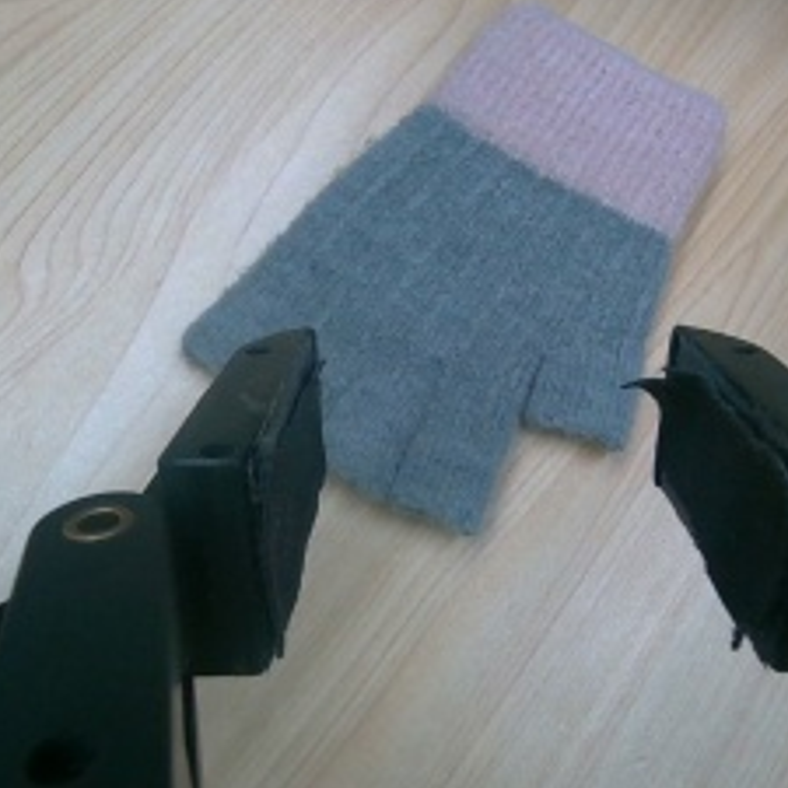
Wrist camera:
Prompt: If the image is revealed gradually from the bottom up, which of the glove or the pink cuff appears last?
Response: the pink cuff

Prompt: If you cropped rows off the bottom of the photo one at a time, which of the glove or the pink cuff would disappear first?
Response: the glove

